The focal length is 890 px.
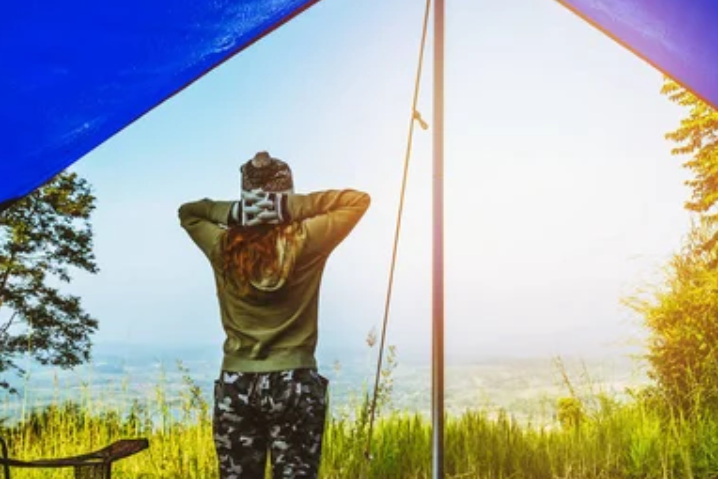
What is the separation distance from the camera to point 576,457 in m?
6.26

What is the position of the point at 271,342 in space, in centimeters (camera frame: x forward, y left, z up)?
(309, 30, -36)

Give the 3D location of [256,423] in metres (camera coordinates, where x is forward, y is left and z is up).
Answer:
(3.11, 0.36, -0.65)

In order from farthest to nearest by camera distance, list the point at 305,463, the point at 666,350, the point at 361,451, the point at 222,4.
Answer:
the point at 666,350 → the point at 361,451 → the point at 305,463 → the point at 222,4

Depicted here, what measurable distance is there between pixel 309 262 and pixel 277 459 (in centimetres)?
70

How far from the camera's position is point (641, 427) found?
637 cm

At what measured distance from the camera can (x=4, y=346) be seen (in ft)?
31.0

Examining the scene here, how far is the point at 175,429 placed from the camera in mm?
5635

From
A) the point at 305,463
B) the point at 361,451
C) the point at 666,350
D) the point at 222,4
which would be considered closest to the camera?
the point at 222,4

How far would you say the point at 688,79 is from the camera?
261 centimetres

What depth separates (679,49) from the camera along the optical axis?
2514 mm

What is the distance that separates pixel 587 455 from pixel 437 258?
466cm

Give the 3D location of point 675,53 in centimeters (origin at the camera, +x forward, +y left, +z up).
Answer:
(254, -91, 53)

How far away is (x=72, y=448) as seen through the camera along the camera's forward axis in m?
5.87

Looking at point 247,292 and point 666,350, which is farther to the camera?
point 666,350

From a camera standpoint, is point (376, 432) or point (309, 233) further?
point (376, 432)

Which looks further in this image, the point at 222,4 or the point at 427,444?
the point at 427,444

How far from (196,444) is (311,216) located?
2.80m

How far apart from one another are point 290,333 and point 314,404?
26cm

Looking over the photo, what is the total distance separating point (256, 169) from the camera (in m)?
3.15

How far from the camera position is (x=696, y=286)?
716cm

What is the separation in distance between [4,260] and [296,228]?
6.95m

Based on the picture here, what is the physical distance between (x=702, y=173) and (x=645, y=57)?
215 inches
